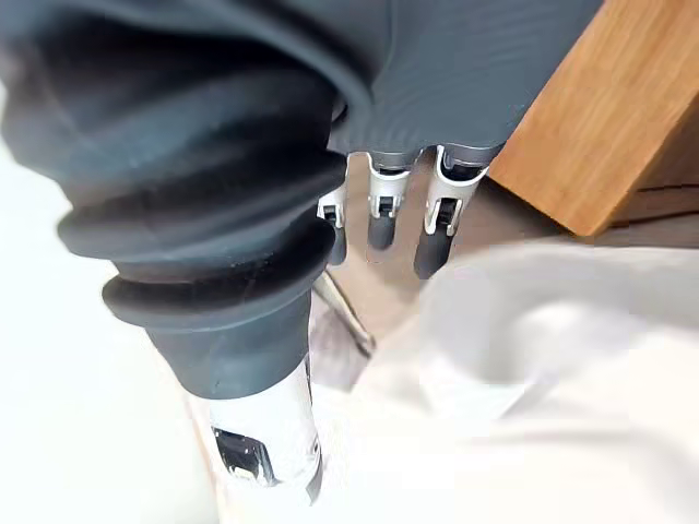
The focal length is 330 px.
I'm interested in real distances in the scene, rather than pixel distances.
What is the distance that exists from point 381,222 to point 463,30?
13.4 centimetres

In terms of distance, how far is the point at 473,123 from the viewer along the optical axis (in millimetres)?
78

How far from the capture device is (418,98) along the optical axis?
6.8 cm

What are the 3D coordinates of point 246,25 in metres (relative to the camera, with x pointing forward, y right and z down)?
(0.042, -0.012, -0.032)

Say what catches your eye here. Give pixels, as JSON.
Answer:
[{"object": "white fabric", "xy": [546, 371]}]

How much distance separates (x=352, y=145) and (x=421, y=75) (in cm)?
2.4

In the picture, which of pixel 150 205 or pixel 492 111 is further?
pixel 492 111

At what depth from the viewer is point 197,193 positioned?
0.154 feet

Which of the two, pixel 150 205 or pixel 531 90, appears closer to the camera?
pixel 150 205

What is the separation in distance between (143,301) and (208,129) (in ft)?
0.098

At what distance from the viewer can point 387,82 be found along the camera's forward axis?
0.063 metres

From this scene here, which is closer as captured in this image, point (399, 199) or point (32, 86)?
point (32, 86)

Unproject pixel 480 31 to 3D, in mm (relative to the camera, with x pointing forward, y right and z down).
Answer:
(52, 22, -39)

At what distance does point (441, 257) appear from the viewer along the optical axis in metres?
0.164

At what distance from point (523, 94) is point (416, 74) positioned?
0.025 metres

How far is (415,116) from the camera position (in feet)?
0.241

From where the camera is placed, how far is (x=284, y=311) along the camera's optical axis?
65mm

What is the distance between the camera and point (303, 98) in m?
0.051
